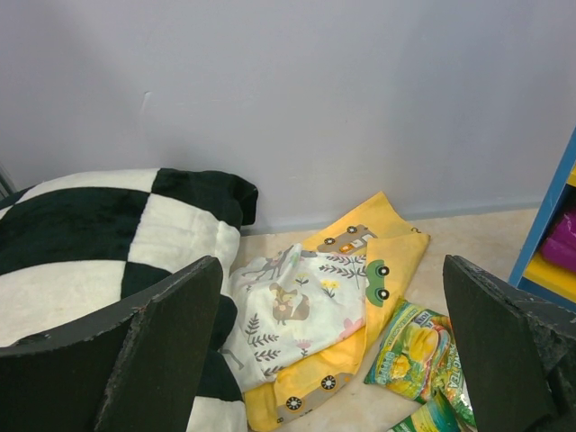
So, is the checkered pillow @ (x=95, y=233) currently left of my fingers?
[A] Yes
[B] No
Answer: A
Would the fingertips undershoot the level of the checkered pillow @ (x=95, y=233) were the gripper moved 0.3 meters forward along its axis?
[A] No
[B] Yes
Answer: A
